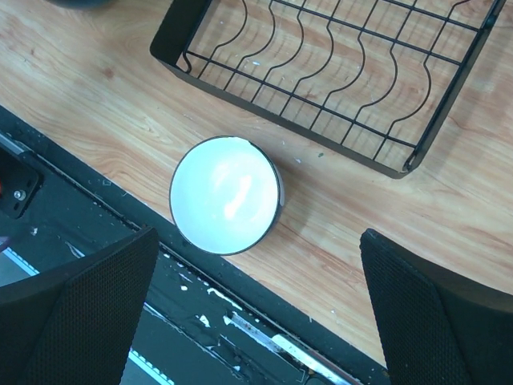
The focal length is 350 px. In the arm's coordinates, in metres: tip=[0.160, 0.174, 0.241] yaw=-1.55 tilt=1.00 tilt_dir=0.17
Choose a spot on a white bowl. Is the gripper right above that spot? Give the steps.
White bowl: at (226, 196)
Going straight down, the gripper lands at: (315, 233)
Offset right in the image ≈ -0.087 m
Offset up in the image ≈ 0.039 m
Image right, in the arm's axes = (cos(yaw), sin(yaw)) = (cos(-1.55), sin(-1.55)) = (0.021, -1.000)
Image up, in the arm's axes = (-sin(yaw), cos(yaw)) = (1.000, 0.021)
Move = offset right × image right + offset up × image up = -0.087 × (0.021, -1.000) + 0.039 × (1.000, 0.021) = (0.037, 0.088) m
New position = tip + move = (0.160, 0.174) + (0.037, 0.088) = (0.197, 0.262) m
Distance to move = √(0.037² + 0.088²) = 0.095 m
Lined up (within 0.02 m)? 0.095 ≥ 0.02, so no
